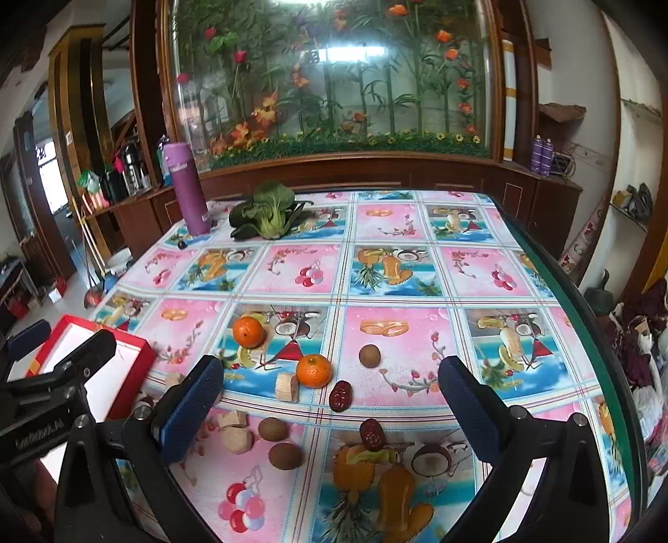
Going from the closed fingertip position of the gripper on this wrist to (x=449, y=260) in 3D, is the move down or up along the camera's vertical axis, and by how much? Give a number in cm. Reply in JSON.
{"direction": "up", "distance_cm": 7.0}

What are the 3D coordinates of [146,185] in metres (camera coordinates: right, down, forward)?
(-1.210, -0.637, 1.283)

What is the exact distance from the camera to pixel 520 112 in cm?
91.4

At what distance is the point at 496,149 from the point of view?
1.030 meters

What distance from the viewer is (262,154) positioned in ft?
4.014

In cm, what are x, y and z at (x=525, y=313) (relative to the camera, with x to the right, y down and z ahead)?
(25.3, 4.0, 26.4)

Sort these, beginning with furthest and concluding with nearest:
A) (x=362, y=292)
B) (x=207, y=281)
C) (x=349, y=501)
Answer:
(x=207, y=281), (x=362, y=292), (x=349, y=501)

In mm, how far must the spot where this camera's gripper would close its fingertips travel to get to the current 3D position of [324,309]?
179

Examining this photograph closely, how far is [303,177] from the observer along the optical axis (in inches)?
47.93

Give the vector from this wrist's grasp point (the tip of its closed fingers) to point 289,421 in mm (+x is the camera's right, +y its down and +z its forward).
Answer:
(-37, 86, 71)

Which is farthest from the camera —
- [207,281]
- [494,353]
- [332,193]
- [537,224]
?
[537,224]

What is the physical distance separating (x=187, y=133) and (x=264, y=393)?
1558 millimetres

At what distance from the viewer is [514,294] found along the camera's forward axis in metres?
0.293

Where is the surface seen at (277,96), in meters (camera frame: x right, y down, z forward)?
(-0.269, -0.942, 1.035)

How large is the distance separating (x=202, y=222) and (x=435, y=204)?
51.6 centimetres

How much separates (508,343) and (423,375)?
11.5cm

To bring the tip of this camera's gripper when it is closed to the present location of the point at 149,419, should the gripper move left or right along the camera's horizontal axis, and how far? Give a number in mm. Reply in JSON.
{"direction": "left", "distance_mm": 59}

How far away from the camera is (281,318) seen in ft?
0.990

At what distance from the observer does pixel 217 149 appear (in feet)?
3.972

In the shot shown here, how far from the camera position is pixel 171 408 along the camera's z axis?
0.216 ft

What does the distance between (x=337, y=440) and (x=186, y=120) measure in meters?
1.642

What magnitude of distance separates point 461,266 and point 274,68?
129.6 cm

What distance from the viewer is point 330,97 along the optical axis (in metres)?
1.050

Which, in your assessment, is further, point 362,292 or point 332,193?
point 332,193

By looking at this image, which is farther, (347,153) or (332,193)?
(347,153)

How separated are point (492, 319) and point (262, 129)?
1.335m

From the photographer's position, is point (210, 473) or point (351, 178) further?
point (351, 178)
